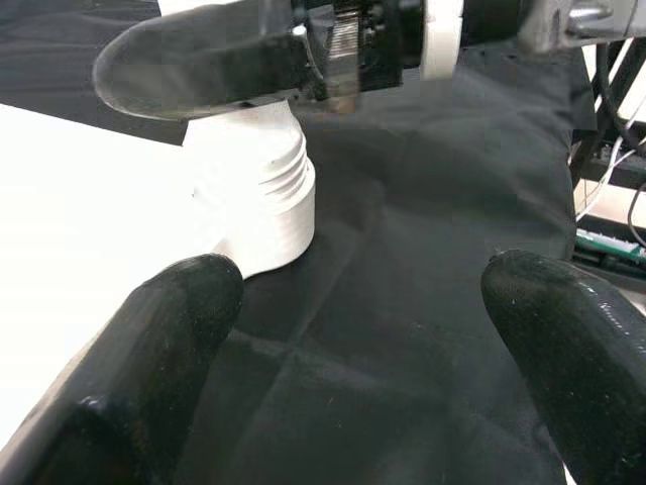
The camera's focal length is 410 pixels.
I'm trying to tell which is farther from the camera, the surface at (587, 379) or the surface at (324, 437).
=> surface at (324, 437)
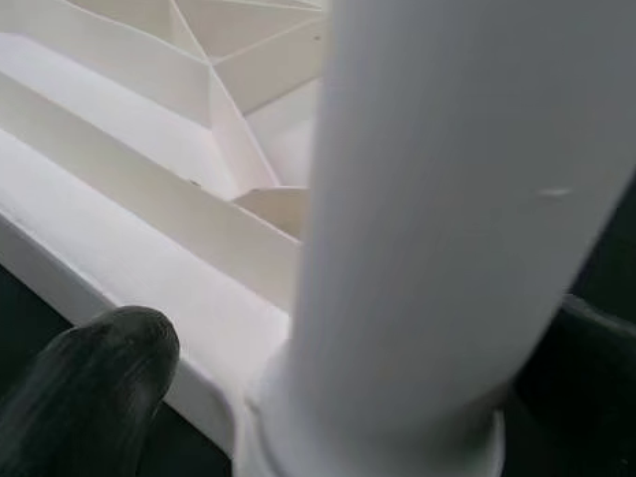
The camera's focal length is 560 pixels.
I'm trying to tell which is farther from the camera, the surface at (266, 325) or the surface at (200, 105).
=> surface at (200, 105)
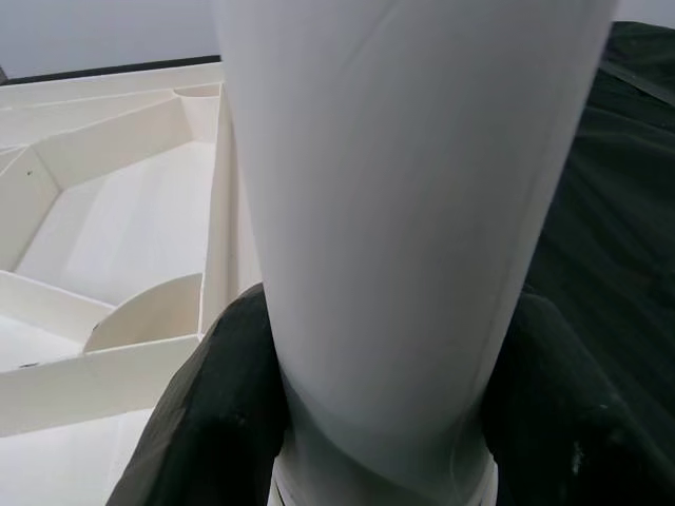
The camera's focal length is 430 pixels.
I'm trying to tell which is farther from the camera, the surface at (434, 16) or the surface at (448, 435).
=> surface at (448, 435)
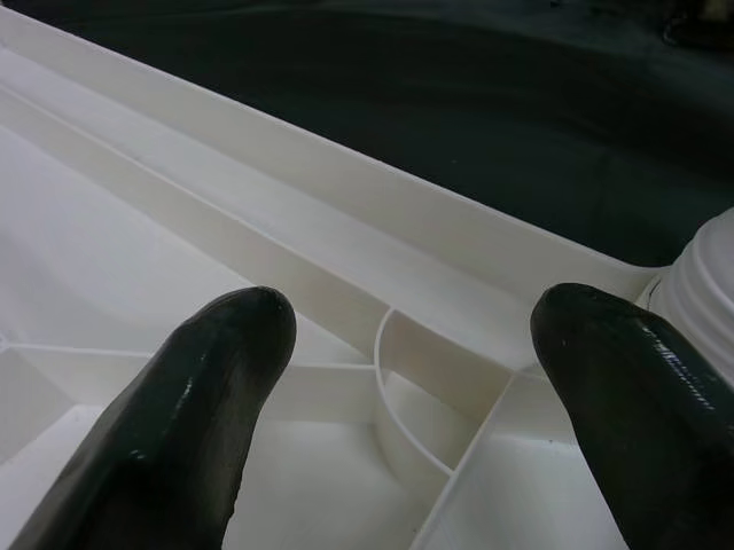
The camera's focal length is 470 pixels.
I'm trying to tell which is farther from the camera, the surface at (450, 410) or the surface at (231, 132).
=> surface at (231, 132)
